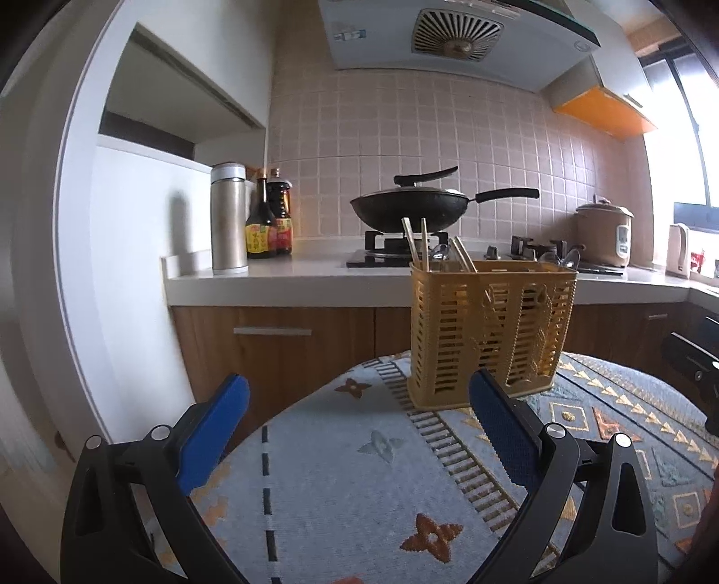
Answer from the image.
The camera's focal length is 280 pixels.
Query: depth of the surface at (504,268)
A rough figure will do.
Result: About 0.29 m from the camera.
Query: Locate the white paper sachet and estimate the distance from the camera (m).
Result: I can't find the white paper sachet in this picture.
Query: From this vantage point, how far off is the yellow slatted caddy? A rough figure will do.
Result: Estimated at 0.24 m.
